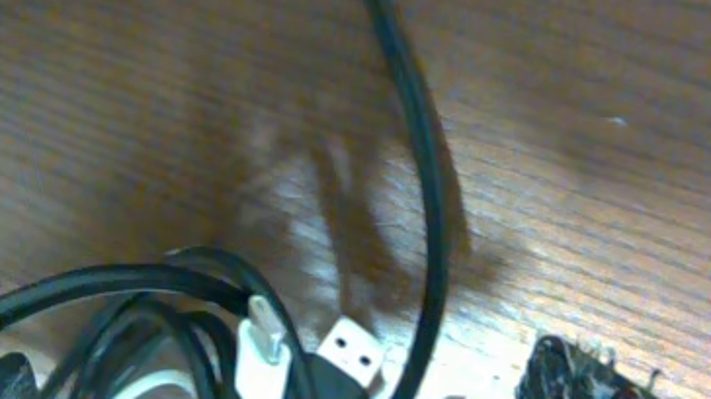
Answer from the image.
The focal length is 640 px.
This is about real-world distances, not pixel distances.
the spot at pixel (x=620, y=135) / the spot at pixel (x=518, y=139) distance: 0.7 inches
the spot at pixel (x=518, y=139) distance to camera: 5.4 inches
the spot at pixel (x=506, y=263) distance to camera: 5.6 inches
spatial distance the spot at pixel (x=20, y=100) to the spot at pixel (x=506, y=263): 4.8 inches
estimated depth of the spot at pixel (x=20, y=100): 5.8 inches
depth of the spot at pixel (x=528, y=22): 5.2 inches
